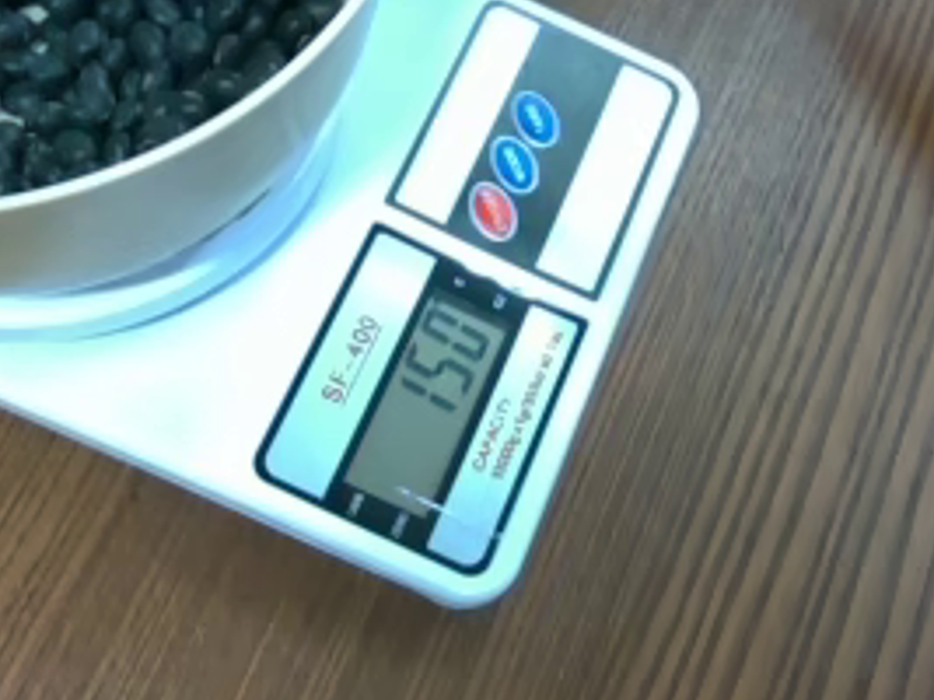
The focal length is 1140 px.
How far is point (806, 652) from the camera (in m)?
0.262
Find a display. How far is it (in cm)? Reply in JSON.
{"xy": [432, 397], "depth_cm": 25.8}
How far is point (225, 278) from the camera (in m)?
0.259
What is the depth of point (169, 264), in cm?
24.1
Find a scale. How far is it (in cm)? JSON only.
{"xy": [341, 372], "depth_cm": 25.6}
